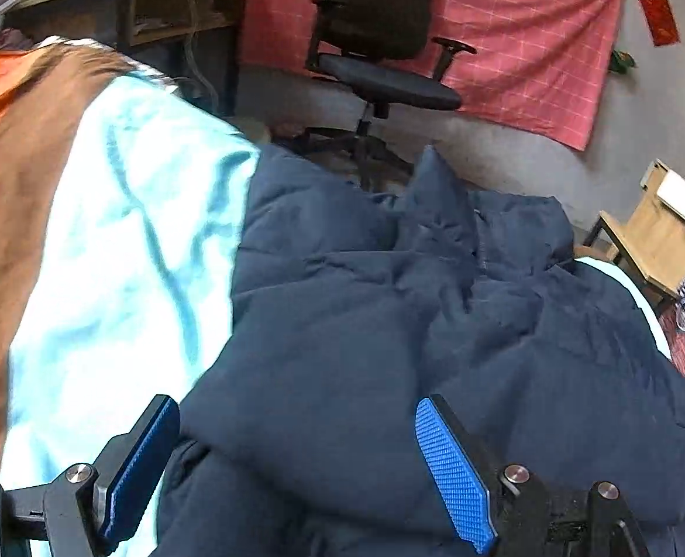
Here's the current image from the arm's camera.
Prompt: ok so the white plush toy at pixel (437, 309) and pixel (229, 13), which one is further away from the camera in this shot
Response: Not in this picture.

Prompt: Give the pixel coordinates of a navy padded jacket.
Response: (351, 332)

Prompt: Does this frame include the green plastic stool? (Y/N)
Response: N.

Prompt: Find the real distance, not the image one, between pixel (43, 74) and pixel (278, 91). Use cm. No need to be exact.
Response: 140 centimeters.

